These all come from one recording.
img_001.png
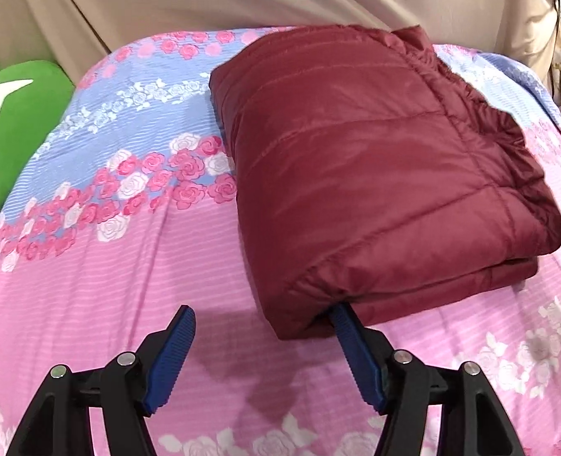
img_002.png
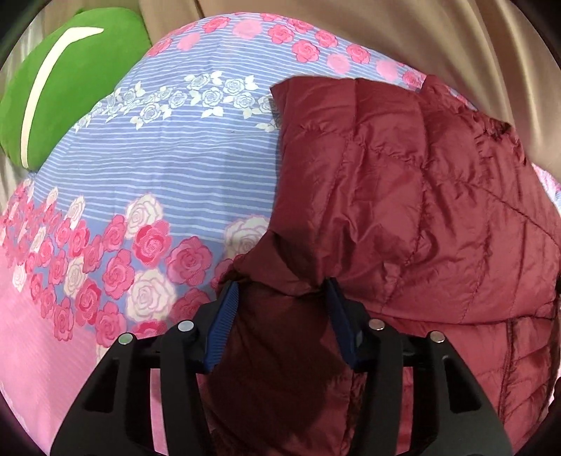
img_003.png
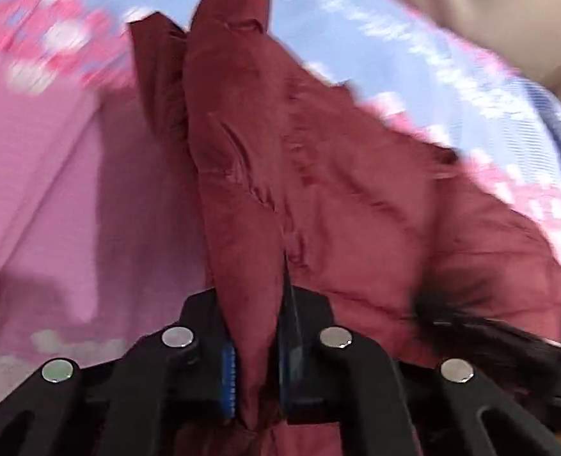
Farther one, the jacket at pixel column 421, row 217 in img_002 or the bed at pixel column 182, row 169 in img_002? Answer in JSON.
{"result": "bed"}
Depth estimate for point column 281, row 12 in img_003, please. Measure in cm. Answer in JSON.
{"result_cm": 40}
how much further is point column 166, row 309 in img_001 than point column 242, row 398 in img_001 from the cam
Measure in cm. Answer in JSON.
{"result_cm": 3}
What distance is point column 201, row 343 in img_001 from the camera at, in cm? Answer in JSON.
{"result_cm": 13}
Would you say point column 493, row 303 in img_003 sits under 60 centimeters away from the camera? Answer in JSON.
{"result": true}
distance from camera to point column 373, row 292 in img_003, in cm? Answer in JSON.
{"result_cm": 23}
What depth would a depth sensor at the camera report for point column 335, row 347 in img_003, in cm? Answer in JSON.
{"result_cm": 8}
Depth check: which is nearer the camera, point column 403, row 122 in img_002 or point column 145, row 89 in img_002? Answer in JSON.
{"result": "point column 403, row 122 in img_002"}
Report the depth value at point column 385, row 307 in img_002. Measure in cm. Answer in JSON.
{"result_cm": 11}
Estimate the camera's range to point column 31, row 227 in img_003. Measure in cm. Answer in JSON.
{"result_cm": 18}
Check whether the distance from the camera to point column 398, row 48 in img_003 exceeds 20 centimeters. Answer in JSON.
{"result": true}
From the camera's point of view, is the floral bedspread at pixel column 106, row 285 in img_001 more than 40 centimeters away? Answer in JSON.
{"result": false}
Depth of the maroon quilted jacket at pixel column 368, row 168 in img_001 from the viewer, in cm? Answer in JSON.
{"result_cm": 11}
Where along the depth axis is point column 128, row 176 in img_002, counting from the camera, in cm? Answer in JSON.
{"result_cm": 15}
